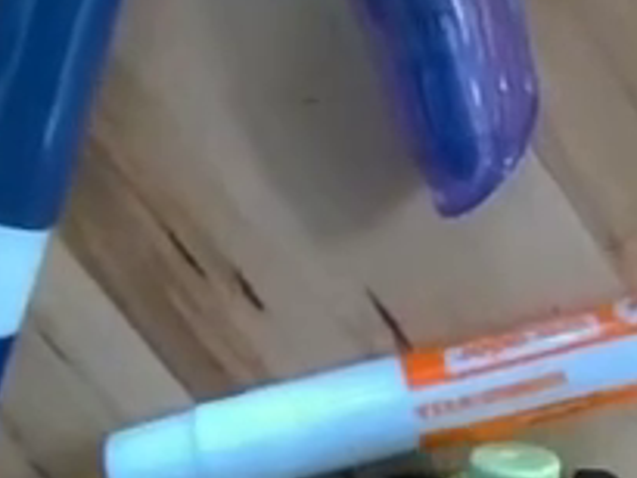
What's the distance to pixel <172, 330> from the camera position? (Unit: centimetres) A rough figure will do. Digits only. -> 10
From pixel <60, 389>, how far is pixel <243, 175>? (Unit: centimetres) A rough figure will do. Digits only. -> 3
Please give distance of pixel <623, 277> from pixel <287, 392>. (Unit: centimetres) A rough figure will do. Digits only. -> 3
From the camera, how far is pixel <243, 175>? (Unit: centimetres) A rough figure will do. Digits only. -> 9
